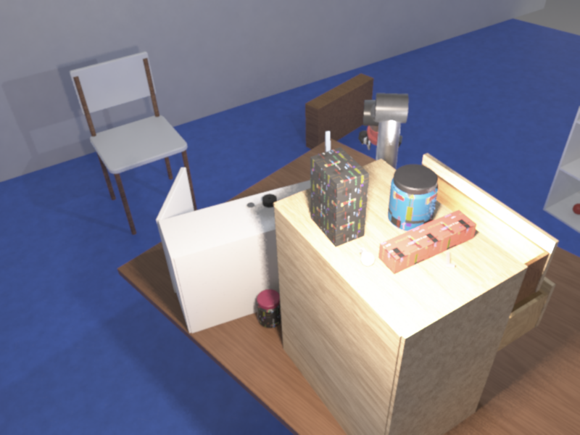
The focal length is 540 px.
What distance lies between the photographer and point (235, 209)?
1.464 metres

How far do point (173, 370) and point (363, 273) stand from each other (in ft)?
5.493

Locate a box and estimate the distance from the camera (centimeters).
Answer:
(338, 196), 96.1 centimeters

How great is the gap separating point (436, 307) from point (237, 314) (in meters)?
0.751

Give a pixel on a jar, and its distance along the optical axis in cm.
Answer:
(412, 196), 100.8 cm

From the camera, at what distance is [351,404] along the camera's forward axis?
3.883 feet

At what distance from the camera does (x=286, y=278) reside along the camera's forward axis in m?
1.242

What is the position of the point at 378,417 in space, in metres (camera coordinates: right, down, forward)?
(0.176, 0.400, 1.083)

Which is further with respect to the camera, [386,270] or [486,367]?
[486,367]

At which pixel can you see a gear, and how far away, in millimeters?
(269,200), 1462 millimeters

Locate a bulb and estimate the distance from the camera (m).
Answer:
(366, 257), 0.986 m

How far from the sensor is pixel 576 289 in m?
1.598

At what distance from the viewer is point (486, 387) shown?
136.5 centimetres

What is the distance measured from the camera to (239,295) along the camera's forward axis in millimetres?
1502

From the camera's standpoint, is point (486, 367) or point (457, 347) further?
point (486, 367)

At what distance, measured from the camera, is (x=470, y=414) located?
1.306 m

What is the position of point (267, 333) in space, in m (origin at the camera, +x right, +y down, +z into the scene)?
(-0.064, 0.323, 1.514)

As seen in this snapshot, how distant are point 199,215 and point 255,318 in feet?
1.129

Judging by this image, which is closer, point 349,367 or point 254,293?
point 349,367

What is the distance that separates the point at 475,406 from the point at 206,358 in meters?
1.438

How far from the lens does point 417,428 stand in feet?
3.782
